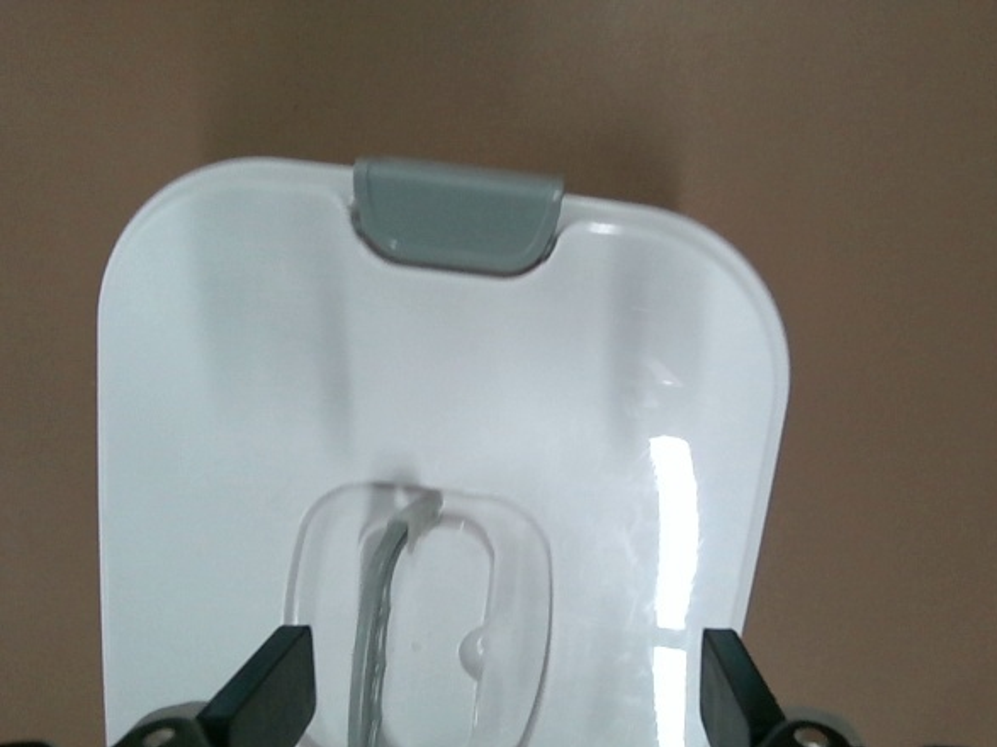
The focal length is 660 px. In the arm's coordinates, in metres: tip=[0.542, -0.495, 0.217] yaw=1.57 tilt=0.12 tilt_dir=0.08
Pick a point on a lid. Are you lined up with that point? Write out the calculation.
Lid: at (444, 450)
Going straight down, the gripper lands at: (517, 544)
Error right in the picture: about -0.024 m
Error up in the picture: about 0.036 m
Picture right, in the arm's axes = (cos(yaw), sin(yaw)) = (cos(1.57), sin(1.57)) = (0.001, 1.000)
Picture up, in the arm's axes = (-sin(yaw), cos(yaw)) = (-1.000, 0.001)
Move = error right * picture right + error up * picture up = -0.024 * (0.001, 1.000) + 0.036 * (-1.000, 0.001) = (-0.036, -0.024) m
New position = tip + move = (0.542, -0.495) + (-0.036, -0.024) = (0.506, -0.519) m
Distance to move = sqrt((-0.036)^2 + (-0.024)^2) = 0.043 m
Lined up (within 0.02 m)? 0.043 >= 0.02, so no
